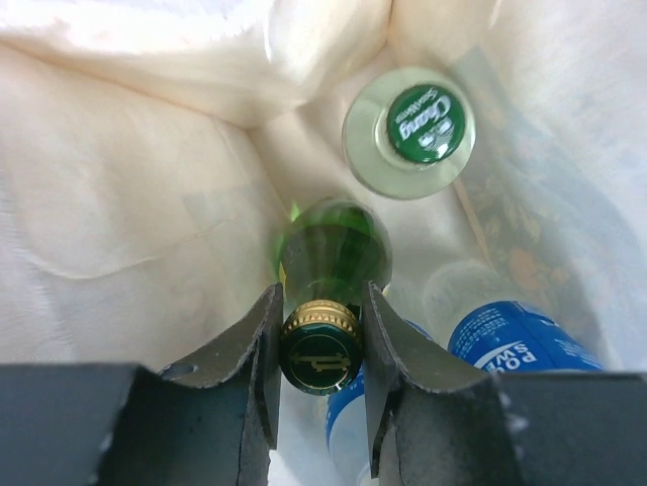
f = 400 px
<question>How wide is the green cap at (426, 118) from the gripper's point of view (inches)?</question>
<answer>About 1.0 in, judging by the image.</answer>
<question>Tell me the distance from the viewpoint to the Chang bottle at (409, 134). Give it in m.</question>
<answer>Roughly 0.134 m from the viewpoint.</answer>
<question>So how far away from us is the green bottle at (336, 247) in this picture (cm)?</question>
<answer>About 17.6 cm from the camera.</answer>
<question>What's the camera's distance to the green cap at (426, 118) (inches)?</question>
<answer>I'd estimate 5.2 in.</answer>
